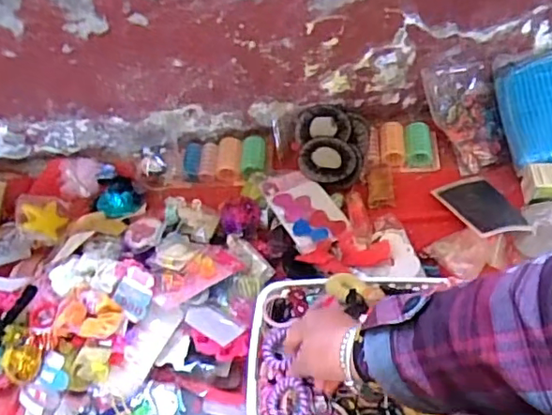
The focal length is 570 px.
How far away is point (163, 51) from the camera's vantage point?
2.916 feet

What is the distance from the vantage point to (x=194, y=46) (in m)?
0.888

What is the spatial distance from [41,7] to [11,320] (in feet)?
1.451

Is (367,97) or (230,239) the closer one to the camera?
(230,239)

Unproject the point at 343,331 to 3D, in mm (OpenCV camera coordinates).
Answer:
(61, 112, 517)

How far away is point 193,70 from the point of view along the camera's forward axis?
36.26 inches

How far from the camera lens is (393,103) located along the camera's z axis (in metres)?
1.012

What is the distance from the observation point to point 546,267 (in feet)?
1.137

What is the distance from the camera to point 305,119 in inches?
40.07

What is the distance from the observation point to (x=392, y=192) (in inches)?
36.09

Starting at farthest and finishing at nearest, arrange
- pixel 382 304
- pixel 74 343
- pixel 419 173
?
pixel 419 173 > pixel 74 343 > pixel 382 304

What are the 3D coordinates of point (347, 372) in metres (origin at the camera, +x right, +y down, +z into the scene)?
(0.062, 0.144, 0.502)

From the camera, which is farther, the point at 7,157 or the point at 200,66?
the point at 7,157

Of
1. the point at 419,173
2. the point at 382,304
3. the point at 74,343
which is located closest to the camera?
the point at 382,304

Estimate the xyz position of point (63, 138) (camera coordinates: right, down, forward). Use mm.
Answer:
(-375, -122, 1010)

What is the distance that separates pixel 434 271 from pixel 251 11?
18.30 inches

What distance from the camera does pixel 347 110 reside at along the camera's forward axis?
39.85 inches

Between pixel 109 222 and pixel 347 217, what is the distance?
1.210 ft

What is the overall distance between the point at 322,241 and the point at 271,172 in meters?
0.163

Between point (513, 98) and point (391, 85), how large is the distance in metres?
0.200

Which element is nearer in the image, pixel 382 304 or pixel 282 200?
pixel 382 304

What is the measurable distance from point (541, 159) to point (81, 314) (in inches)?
27.84

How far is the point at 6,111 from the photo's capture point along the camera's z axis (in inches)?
37.54
